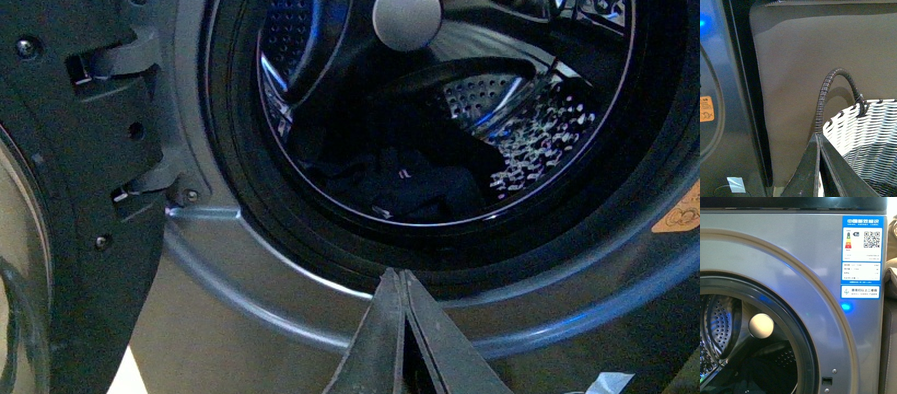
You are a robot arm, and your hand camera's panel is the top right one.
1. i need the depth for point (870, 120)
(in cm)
Around 34.0 centimetres.
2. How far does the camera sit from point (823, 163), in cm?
Roughly 8.1 centimetres.
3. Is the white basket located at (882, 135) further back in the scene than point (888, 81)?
Yes.
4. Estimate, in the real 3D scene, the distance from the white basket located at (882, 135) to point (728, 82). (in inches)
About 13.8 inches, straight-line.
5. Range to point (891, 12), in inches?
That's 10.4 inches.
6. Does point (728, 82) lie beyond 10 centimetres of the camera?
Yes.
